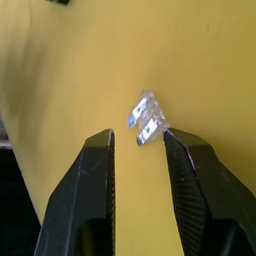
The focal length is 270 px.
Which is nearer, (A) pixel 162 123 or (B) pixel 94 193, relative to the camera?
(B) pixel 94 193

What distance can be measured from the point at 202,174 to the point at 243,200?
0.42 inches

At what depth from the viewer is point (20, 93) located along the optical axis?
0.878ft

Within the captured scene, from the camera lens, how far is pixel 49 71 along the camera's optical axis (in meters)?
0.211

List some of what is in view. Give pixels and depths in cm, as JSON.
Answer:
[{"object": "single pale small fuse", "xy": [143, 121], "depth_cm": 12.2}]

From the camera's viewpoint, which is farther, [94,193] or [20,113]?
[20,113]

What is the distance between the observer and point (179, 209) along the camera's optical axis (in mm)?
85

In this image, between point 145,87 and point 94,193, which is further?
point 145,87

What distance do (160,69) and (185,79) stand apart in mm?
14

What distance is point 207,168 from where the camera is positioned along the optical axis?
0.071 meters

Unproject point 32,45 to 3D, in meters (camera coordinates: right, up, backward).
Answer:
(-0.087, 0.076, -0.242)

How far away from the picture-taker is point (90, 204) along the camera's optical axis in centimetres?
6.2

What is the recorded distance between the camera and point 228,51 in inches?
3.68

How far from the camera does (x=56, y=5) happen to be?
0.201 m

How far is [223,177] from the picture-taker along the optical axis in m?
0.069

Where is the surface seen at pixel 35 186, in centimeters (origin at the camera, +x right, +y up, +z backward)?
(-8.1, -5.1, -23.7)

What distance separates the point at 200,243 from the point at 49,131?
167 mm

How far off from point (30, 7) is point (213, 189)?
0.245m
